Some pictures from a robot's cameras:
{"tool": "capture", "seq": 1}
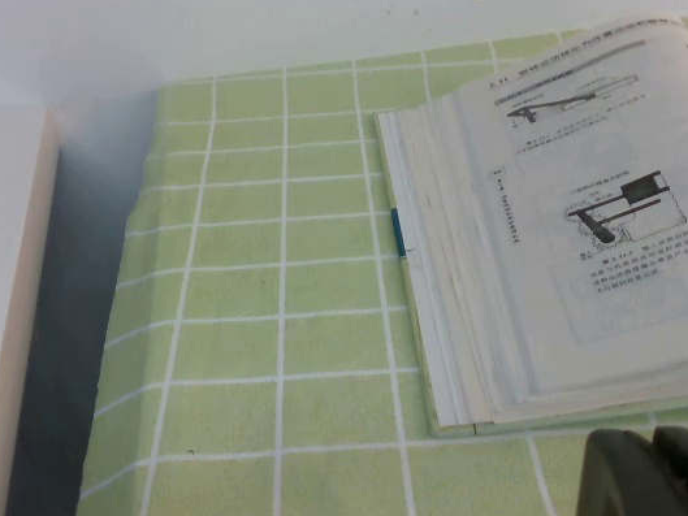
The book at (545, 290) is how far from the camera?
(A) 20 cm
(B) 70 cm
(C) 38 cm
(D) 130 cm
(C)
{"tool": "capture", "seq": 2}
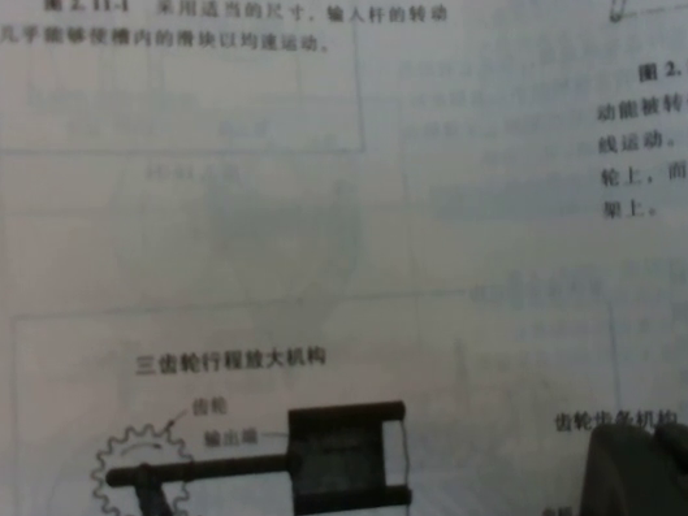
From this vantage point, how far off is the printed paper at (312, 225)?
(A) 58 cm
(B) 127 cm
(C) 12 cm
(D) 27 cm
(C)
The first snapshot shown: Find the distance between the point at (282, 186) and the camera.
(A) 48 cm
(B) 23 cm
(A)
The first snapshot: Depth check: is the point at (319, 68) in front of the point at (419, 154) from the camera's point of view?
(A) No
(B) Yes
(A)
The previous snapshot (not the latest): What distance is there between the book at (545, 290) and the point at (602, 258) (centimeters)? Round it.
3 cm
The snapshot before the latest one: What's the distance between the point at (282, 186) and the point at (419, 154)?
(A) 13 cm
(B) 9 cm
(B)
